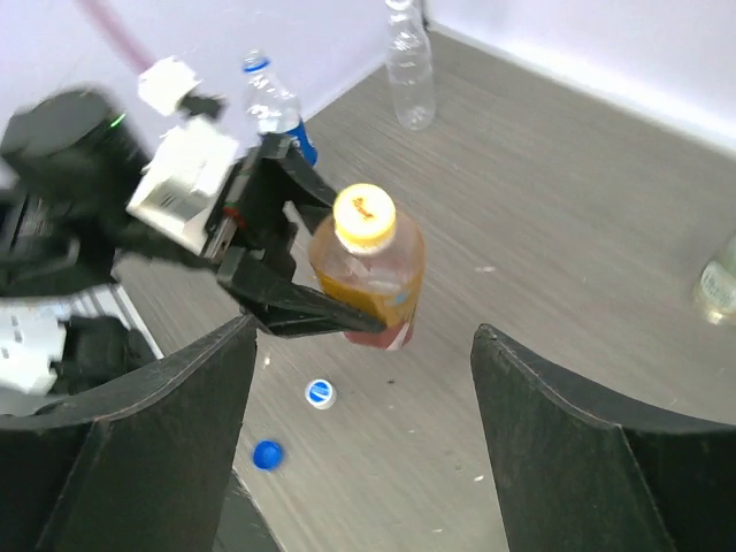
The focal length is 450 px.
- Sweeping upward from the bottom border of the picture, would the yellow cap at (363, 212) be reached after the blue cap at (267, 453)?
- Yes
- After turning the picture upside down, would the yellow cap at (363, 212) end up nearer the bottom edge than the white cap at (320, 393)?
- Yes
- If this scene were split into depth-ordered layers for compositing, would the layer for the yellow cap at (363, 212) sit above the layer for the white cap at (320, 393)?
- Yes
